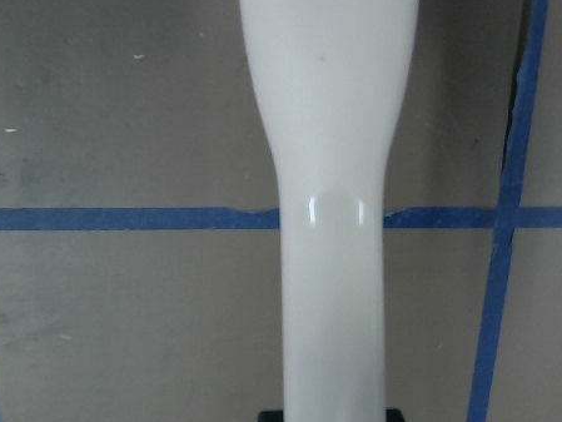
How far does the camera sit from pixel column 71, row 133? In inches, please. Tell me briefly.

The distance from the camera to pixel column 71, row 133 is 9.4 in.

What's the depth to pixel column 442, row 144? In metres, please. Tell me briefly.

In this image, the depth of pixel column 442, row 144 is roughly 0.244 m.

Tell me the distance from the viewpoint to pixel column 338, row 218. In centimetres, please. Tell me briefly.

The distance between the lens and pixel column 338, row 218 is 11.8 cm.

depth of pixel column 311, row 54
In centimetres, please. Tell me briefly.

Pixel column 311, row 54 sits 11.5 cm from the camera.

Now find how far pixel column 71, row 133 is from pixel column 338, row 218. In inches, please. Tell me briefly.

The distance separating pixel column 338, row 218 and pixel column 71, row 133 is roughly 6.2 in.

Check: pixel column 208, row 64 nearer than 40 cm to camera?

Yep

